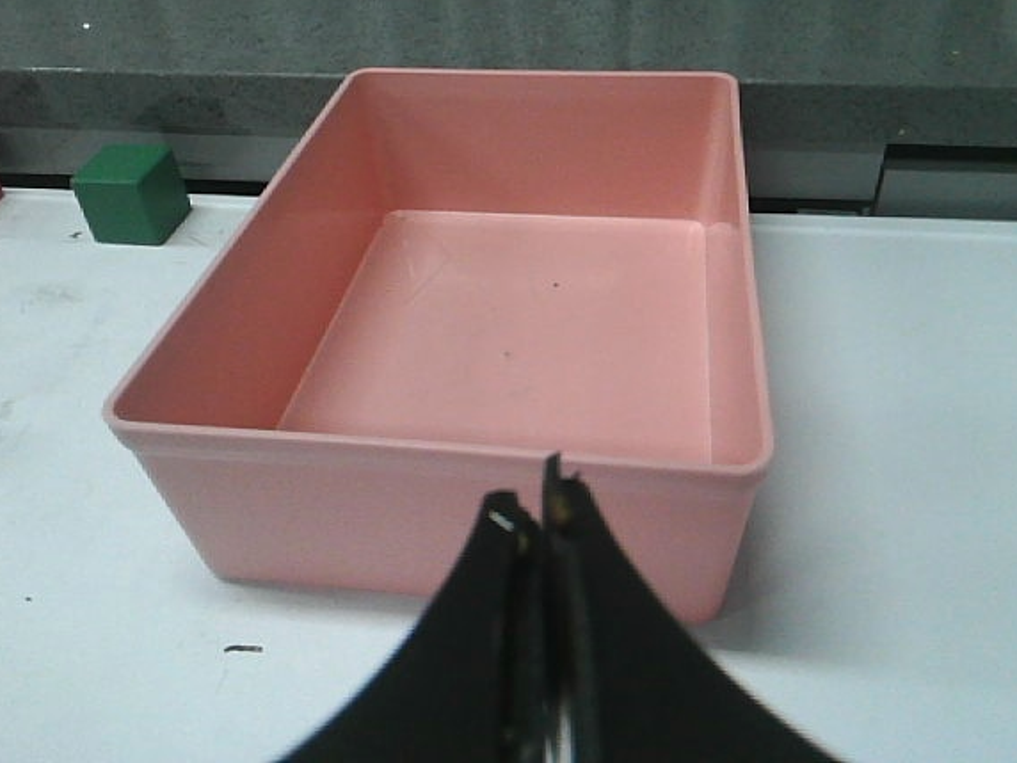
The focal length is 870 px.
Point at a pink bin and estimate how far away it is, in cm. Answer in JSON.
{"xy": [489, 273], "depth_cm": 54.5}
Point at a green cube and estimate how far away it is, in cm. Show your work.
Pixel: (130, 192)
Endpoints: (112, 144), (152, 244)
Size in the image = √((152 - 112)² + (244 - 144)²) = 108 px
True size ≈ 7.6 cm
Distance = focal length × true size / size in the image = 870 × 7.6 / 108 = 61.2 cm
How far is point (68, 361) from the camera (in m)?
0.504
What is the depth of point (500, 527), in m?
0.100
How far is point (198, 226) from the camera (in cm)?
61.1
